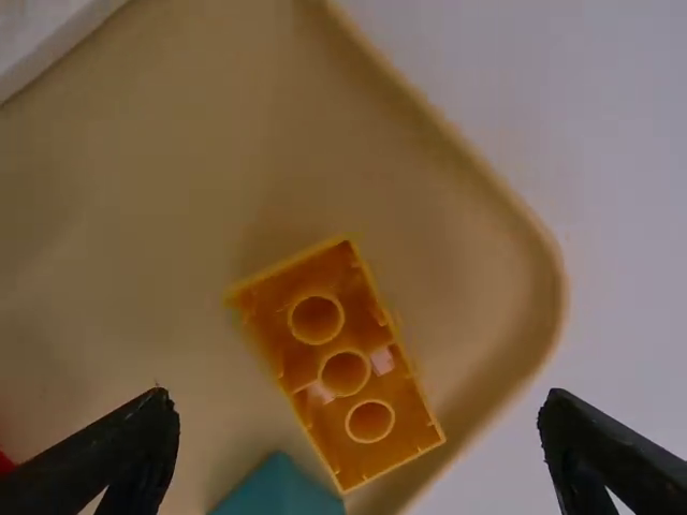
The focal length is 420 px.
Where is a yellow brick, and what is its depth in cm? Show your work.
Pixel: (346, 373)
Opposite edges: (284, 392), (398, 335)
Apparent span = sqrt((398 - 284)**2 + (392 - 335)**2) = 127 px
Actual span ~ 3.2 cm
Depth = focal length * actual span / apparent span = 420 * 3.2 / 127 = 10.6 cm
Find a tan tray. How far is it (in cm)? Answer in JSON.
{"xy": [521, 209], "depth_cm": 12.2}
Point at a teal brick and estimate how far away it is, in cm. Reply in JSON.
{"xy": [277, 494], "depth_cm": 12.1}
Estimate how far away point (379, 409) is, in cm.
11.0
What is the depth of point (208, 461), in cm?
12.8
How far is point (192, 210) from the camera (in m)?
0.107
